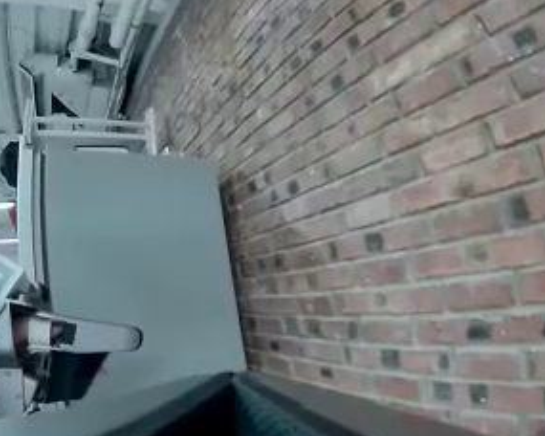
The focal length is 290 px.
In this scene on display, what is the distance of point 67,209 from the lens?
22.80 inches

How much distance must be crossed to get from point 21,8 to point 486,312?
2525 millimetres

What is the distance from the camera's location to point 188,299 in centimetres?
72.7

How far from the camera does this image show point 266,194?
80.5cm

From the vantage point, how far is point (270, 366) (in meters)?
0.81

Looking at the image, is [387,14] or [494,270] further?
[387,14]

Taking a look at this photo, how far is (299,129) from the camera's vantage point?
27.74 inches

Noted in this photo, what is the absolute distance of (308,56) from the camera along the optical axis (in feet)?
2.19

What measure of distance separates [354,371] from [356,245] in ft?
0.93

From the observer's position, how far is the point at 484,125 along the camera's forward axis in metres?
0.40

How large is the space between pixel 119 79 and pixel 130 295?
1647mm

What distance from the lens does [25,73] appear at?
1.42 meters

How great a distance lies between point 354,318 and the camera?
0.59 m

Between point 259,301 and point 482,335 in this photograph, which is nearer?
point 482,335

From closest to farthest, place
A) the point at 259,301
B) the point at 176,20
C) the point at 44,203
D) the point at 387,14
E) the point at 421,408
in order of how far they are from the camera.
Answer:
1. the point at 421,408
2. the point at 387,14
3. the point at 44,203
4. the point at 259,301
5. the point at 176,20

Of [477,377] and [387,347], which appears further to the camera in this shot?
[387,347]

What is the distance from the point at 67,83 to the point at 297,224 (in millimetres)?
1906

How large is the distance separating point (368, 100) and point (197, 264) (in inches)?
23.01

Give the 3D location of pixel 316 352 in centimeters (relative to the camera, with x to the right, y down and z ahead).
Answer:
(11.4, 33.2, 67.3)

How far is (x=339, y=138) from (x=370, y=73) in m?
0.15

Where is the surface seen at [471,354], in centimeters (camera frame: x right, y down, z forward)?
(33.8, 22.3, 41.1)

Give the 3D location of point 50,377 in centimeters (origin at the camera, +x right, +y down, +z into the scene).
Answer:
(-22.7, 16.6, 22.2)

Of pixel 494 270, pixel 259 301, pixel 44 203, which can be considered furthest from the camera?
pixel 259 301
